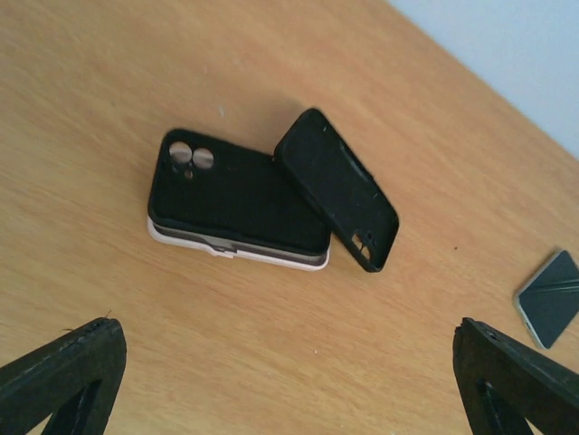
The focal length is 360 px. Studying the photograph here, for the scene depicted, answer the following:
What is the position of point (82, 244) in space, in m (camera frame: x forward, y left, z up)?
(0.240, 0.139, -0.020)

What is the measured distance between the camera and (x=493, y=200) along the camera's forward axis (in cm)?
45.5

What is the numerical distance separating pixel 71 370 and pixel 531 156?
2.061 feet

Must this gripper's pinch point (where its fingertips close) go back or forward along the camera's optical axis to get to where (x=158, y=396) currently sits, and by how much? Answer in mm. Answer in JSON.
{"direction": "forward", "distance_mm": 138}

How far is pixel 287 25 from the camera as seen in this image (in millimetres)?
387

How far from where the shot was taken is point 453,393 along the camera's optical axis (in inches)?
13.31

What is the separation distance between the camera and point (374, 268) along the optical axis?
32.3 centimetres

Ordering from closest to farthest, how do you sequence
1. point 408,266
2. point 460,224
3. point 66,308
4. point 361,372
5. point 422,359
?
point 66,308
point 361,372
point 422,359
point 408,266
point 460,224

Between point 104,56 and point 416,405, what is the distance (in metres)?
0.40

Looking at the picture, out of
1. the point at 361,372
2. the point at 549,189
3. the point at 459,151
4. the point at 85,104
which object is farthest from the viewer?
the point at 549,189

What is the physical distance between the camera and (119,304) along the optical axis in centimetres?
23.9

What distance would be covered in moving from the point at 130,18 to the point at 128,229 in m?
0.19

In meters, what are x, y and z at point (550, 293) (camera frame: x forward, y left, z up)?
(0.438, -0.330, -0.098)

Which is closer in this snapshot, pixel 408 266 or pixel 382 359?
pixel 382 359

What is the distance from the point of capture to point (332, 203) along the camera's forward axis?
310 mm

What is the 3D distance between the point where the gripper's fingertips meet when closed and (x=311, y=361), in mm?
209

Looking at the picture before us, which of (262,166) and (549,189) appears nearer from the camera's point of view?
(262,166)

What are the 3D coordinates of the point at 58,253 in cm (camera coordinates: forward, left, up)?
(23.2, 15.1, -2.5)

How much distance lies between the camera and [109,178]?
26.0cm

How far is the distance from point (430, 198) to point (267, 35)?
0.25 meters

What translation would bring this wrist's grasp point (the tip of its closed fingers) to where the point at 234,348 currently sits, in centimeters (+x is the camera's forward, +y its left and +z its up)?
(16.8, 3.9, -6.6)

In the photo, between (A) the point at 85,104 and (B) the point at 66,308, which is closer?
(B) the point at 66,308

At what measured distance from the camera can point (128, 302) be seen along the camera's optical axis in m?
0.24

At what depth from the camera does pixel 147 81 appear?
11.65 inches

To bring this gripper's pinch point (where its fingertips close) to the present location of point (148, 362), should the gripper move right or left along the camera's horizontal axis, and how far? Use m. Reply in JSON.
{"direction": "left", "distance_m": 0.093}

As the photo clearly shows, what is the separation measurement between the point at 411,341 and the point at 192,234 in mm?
227

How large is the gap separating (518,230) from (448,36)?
28.7cm
